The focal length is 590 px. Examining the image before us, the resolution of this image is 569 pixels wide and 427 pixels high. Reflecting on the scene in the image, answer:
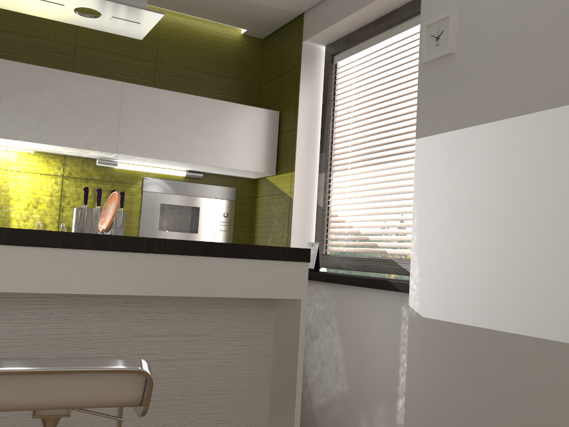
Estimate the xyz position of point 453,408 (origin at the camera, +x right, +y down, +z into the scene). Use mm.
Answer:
(642, 740, 2255)

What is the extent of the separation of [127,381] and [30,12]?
163 centimetres

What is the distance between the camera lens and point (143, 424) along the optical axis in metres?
2.15

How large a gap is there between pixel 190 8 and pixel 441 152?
2.15m

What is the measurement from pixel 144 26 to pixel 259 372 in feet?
4.84

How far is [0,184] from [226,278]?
1984 millimetres

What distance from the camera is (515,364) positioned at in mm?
2033

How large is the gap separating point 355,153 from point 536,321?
10.1 m

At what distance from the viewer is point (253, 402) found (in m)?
2.37

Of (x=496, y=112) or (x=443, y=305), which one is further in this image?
(x=443, y=305)

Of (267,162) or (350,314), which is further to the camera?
(267,162)

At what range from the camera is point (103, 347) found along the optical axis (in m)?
2.09

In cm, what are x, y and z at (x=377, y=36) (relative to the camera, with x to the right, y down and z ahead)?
(53, -102, 337)

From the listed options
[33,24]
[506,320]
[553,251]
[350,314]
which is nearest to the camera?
[553,251]

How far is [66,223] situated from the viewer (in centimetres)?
357

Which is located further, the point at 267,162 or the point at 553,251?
the point at 267,162

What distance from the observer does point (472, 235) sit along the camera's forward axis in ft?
7.37

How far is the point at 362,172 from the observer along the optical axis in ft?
11.2

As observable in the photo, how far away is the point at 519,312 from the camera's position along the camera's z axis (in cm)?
203

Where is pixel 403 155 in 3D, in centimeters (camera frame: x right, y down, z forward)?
(239, -116, 1179)

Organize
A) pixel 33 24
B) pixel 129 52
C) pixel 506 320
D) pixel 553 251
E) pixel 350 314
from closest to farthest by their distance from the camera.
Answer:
pixel 553 251 < pixel 506 320 < pixel 350 314 < pixel 33 24 < pixel 129 52

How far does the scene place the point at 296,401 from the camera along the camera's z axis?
7.33 ft

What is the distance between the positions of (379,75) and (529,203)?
10417 millimetres
